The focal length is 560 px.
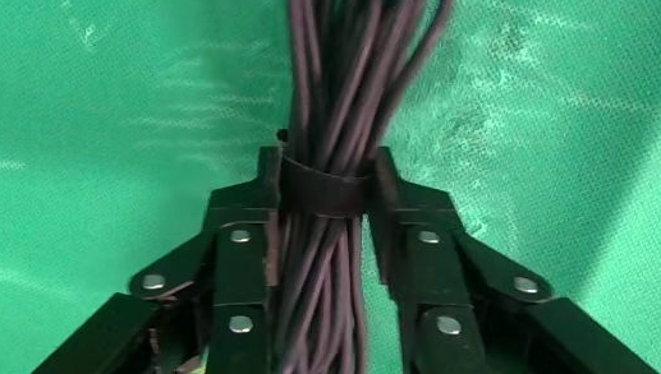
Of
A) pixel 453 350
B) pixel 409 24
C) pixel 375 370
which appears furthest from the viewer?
pixel 375 370

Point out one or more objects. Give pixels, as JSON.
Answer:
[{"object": "data cable", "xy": [353, 86]}]

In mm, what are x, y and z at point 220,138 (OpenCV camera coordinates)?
(-35, -15, 173)

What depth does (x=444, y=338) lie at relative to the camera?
9.5 centimetres

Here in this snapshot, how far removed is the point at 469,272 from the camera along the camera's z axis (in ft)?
0.384

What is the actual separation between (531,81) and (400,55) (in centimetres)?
4.7

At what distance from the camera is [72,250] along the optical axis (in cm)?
18.6

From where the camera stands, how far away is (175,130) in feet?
0.565

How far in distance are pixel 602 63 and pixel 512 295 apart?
0.092 metres

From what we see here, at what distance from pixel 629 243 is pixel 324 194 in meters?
0.105

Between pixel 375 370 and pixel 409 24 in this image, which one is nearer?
pixel 409 24

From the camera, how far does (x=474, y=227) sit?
183 mm

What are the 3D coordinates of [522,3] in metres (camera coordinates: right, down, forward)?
(0.054, -0.052, 0.159)

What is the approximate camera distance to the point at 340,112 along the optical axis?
0.145 metres

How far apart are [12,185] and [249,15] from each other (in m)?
0.098

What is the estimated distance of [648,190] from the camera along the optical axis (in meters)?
0.178

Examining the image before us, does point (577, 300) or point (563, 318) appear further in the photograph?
point (577, 300)

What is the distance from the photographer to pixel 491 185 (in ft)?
0.584
